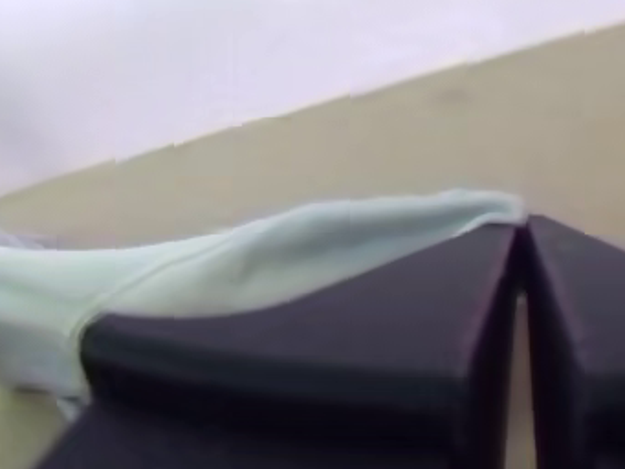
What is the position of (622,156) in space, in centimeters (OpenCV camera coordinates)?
(21.7, -5.1, 40.4)

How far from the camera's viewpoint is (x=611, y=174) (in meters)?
0.40

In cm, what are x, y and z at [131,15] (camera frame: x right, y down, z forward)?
(-22.7, -23.7, 69.7)

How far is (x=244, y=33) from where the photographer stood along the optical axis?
69.4 centimetres

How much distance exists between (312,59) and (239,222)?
0.25m

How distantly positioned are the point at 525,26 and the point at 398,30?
0.462ft

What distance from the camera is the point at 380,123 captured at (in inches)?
21.35

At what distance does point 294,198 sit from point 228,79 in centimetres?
27.7

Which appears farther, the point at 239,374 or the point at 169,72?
the point at 169,72

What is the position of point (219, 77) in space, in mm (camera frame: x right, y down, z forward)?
(-119, -182, 753)

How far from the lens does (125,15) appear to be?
2.293 ft

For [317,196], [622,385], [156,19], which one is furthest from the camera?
[156,19]

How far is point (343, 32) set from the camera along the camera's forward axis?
67.2 cm

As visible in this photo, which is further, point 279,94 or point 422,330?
point 279,94

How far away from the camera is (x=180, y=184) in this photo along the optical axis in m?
0.63

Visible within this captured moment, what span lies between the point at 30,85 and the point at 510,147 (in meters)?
0.67

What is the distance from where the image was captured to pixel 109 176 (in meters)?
0.70

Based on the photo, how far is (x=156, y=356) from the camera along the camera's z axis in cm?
4.8

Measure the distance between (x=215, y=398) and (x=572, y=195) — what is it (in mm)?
409

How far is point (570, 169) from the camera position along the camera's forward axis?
420 mm

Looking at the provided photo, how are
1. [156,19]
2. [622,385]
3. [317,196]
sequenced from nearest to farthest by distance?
[622,385] < [317,196] < [156,19]

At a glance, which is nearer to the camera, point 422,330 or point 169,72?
point 422,330

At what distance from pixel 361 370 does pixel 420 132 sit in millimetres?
487
